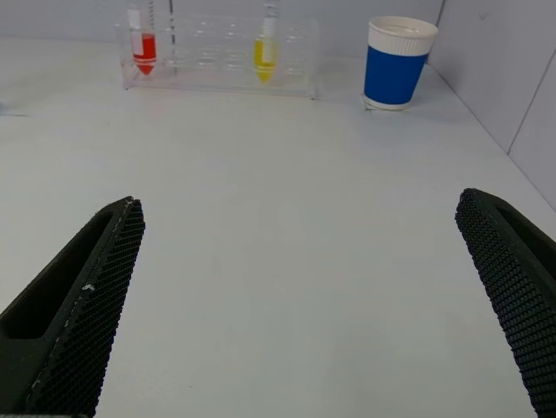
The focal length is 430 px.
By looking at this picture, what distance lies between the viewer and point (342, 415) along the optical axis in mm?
216

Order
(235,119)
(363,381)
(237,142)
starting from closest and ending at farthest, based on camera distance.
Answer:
(363,381) → (237,142) → (235,119)

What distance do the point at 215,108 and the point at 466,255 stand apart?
0.31 meters

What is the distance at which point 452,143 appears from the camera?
1.545 feet

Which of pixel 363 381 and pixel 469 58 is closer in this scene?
pixel 363 381

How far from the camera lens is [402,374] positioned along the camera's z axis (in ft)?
0.78

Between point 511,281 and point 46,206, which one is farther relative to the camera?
point 46,206

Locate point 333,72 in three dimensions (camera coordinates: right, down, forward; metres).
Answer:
(0.079, -0.194, 0.626)

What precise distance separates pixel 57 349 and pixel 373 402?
19.0 cm

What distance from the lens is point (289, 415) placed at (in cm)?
21.4

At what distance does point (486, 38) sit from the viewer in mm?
521

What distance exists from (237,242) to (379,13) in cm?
49.3

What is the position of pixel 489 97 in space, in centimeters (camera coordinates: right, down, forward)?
(24.3, -12.7, 50.5)

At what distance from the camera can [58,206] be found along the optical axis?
1.106ft

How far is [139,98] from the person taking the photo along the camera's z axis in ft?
1.66

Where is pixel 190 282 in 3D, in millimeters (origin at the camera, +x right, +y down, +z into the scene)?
(-57, 48, 282)

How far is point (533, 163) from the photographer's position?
1.371 feet

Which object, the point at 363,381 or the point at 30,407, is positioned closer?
the point at 30,407

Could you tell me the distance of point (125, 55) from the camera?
0.52m

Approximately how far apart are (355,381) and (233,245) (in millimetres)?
129

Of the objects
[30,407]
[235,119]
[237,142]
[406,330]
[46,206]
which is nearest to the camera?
[30,407]

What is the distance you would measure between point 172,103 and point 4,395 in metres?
0.47

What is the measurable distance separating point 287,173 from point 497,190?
19.4 centimetres
